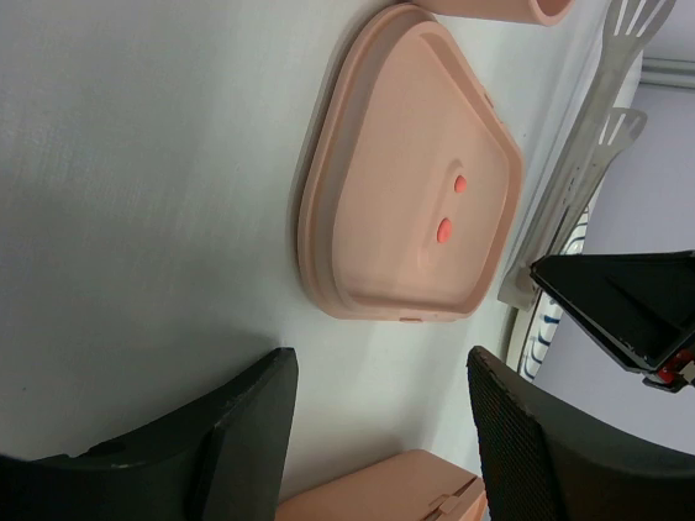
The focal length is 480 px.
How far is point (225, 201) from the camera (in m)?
0.111
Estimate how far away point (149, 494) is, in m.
0.061
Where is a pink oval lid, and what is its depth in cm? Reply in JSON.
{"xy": [412, 126], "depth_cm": 17.1}
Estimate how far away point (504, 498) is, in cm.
10.4
